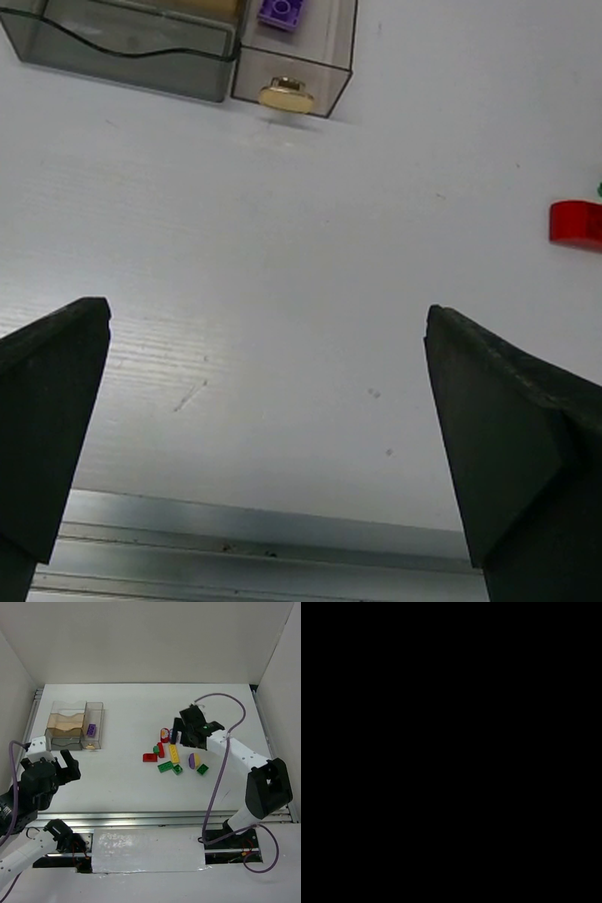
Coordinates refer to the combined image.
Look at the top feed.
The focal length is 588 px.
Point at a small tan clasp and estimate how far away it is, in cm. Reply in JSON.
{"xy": [288, 93], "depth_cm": 41.2}
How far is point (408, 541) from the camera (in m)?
0.39
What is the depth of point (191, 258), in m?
0.41
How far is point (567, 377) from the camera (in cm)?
9.6
